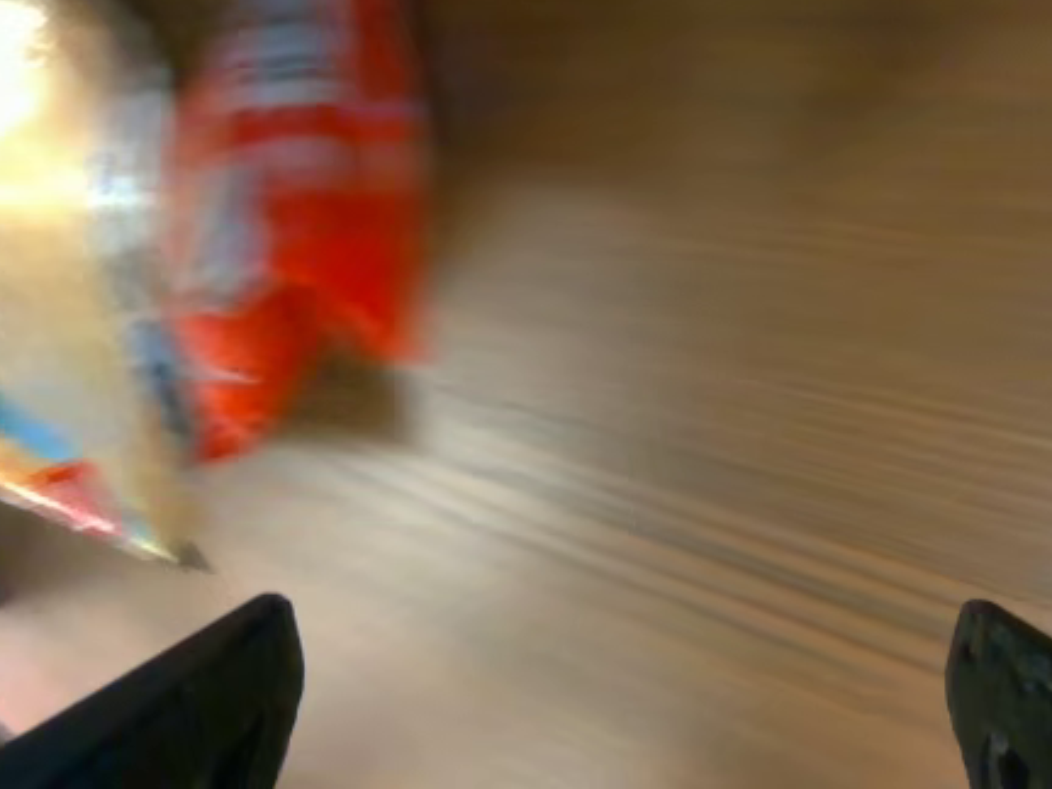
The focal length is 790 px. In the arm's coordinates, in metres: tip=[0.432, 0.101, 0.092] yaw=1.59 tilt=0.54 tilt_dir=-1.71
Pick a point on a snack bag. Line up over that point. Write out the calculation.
Snack bag: at (8, 115)
Going straight down, the gripper lands at: (852, 373)
Offset right in the picture ~ -0.226 m
Offset up in the picture ~ 0.050 m
Picture right, in the arm's axes = (cos(yaw), sin(yaw)) = (cos(1.59), sin(1.59)) = (-0.019, 1.000)
Picture up, in the arm's axes = (-sin(yaw), cos(yaw)) = (-1.000, -0.019)
Move = offset right * picture right + offset up * picture up = -0.226 * (-0.019, 1.000) + 0.050 * (-1.000, -0.019) = (-0.046, -0.227) m
New position = tip + move = (0.432, 0.101) + (-0.046, -0.227) = (0.386, -0.126) m
Distance to move = sqrt((-0.046)**2 + (-0.227)**2) = 0.232 m
Lined up before the move (within 0.02 m)? 0.232 >= 0.02, so no
